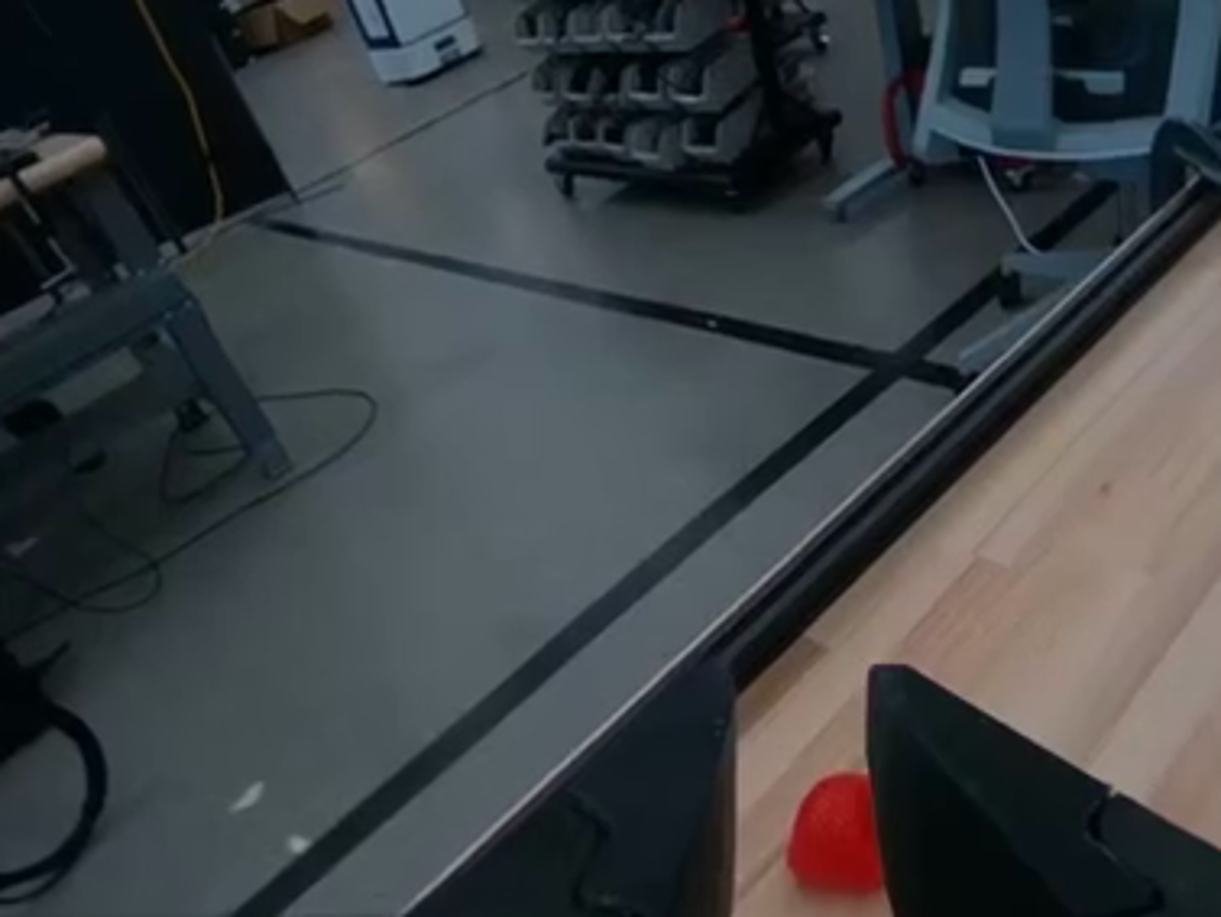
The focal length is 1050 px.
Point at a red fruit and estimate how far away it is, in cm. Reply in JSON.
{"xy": [833, 850], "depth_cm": 34.3}
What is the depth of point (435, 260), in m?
3.62
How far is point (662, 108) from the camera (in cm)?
316.7
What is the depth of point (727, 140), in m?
3.14
